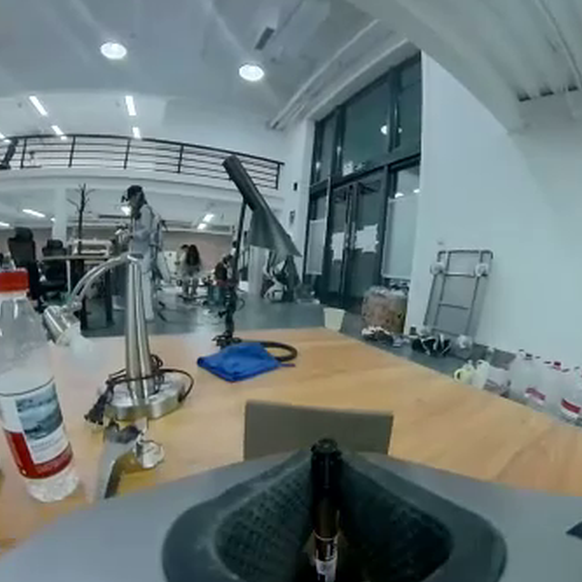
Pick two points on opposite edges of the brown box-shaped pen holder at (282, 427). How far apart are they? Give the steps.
Real span ≈ 8.2 cm
Opposite edges: (243, 430), (390, 430)
Span in the image = 390 − 243 = 147 px
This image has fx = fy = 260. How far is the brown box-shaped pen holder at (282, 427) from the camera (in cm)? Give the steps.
Depth = focal length × real span / span in the image = 260 × 8.2 / 147 = 14.5 cm
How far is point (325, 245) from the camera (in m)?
5.094
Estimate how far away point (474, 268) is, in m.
2.462
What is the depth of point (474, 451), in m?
0.349
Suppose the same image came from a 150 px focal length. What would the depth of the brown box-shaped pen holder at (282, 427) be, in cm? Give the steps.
Depth = focal length × real span / span in the image = 150 × 8.2 / 147 = 8.4 cm
